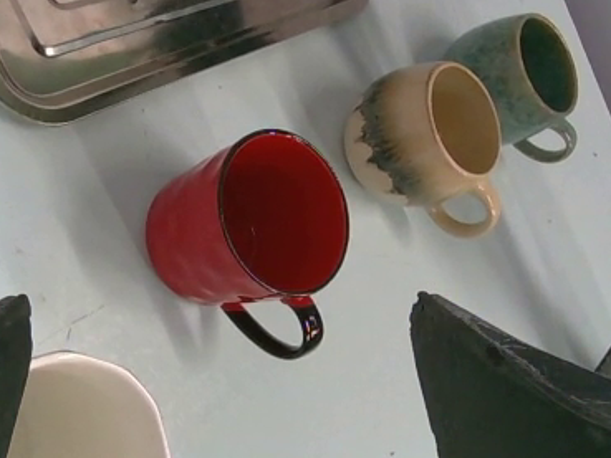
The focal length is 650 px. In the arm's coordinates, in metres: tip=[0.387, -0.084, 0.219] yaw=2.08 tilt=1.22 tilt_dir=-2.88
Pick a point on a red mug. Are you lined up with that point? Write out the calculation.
Red mug: pixel (250, 227)
Spot straight below the gripper: (69, 344)
Offset right in the image ≈ 0.150 m
Offset up in the image ≈ 0.089 m
Image right, in the arm's axes = (cos(yaw), sin(yaw)) = (cos(2.08), sin(2.08)) = (-0.487, 0.873)
Image up, in the arm's axes = (-sin(yaw), cos(yaw)) = (-0.873, -0.487)
Move = offset right · image right + offset up · image up = 0.150 · (-0.487, 0.873) + 0.089 · (-0.873, -0.487) = (-0.151, 0.088) m
Goal = tip + move = (0.387, -0.084) + (-0.151, 0.088) = (0.236, 0.004) m
Length of the move = √((-0.151)² + 0.088²) = 0.175 m
Lined up (within 0.02 m)? 0.175 ≥ 0.02, so no
